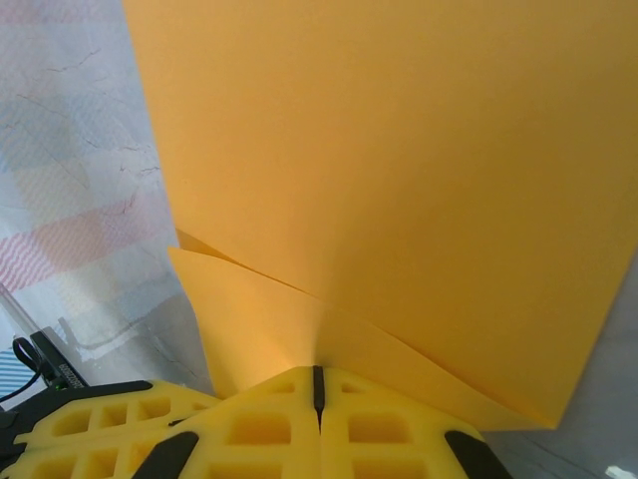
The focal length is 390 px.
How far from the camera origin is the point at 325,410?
69mm

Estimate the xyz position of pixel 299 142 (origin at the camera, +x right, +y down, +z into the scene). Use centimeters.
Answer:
(-0.3, -1.8, 7.0)

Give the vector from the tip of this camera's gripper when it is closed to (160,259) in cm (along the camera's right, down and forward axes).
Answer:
(-5.2, -2.9, 3.7)

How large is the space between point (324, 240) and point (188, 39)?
49 mm

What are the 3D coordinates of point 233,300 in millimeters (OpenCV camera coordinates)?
(-22, 16, 106)

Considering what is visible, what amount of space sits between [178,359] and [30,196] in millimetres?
135

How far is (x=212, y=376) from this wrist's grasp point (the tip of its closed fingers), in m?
0.058

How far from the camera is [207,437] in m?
0.061

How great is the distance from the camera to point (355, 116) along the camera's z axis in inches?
2.37

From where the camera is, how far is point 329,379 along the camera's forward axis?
0.268 ft

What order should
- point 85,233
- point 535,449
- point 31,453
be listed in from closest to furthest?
point 535,449
point 31,453
point 85,233

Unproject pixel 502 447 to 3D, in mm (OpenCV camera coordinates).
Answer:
(33, 36, 67)

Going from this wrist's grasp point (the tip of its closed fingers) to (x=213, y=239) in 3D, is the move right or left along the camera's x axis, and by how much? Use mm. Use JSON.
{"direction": "left", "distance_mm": 28}

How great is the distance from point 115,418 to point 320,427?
97 mm

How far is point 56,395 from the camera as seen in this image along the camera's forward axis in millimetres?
133

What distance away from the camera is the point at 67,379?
362 millimetres

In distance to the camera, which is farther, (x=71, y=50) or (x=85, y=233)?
(x=85, y=233)

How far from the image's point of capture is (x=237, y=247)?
9.6 centimetres

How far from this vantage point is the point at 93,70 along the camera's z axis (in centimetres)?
10.9

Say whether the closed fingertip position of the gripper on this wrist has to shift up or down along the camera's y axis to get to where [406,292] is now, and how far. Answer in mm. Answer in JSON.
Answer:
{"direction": "up", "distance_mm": 26}

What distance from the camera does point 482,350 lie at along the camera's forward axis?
2.42 inches

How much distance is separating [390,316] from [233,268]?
4.5 centimetres

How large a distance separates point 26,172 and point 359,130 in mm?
207

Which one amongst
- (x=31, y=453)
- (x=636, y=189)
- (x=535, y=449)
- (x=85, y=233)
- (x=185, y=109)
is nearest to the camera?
(x=636, y=189)

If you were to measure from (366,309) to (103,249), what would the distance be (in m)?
0.135

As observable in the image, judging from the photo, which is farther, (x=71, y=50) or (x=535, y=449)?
(x=71, y=50)
